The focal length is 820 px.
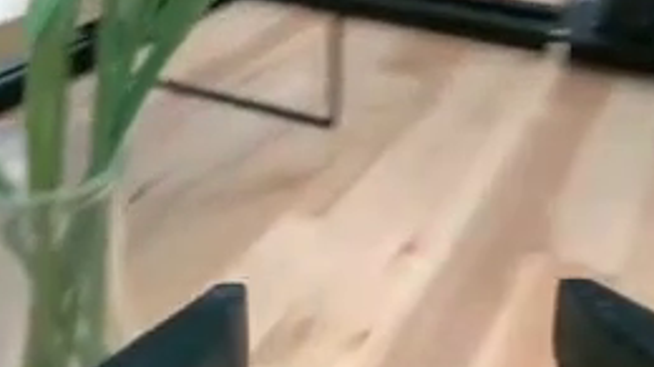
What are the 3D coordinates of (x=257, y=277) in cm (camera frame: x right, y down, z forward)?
(-3.4, 4.6, 40.1)

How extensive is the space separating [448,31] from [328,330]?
0.422 meters

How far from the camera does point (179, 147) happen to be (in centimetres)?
51.6

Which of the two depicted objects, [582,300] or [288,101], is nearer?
[582,300]

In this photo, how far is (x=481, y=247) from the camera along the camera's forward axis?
1.406 feet

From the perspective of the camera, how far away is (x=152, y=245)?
422mm

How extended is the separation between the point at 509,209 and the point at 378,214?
76 mm

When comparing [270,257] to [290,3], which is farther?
[290,3]

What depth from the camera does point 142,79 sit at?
0.191 meters

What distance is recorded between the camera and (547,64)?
0.666 meters

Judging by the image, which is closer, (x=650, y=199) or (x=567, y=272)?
(x=567, y=272)

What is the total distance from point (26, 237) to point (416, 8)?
1.917ft

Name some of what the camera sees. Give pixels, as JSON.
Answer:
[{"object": "glass vase", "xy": [41, 292]}]

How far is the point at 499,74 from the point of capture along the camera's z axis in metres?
0.640

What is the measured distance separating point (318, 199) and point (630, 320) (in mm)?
377

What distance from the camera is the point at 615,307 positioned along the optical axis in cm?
9.4

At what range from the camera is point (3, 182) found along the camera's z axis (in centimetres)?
20.5

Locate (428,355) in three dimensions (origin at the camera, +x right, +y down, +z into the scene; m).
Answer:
(0.044, 0.075, 0.354)
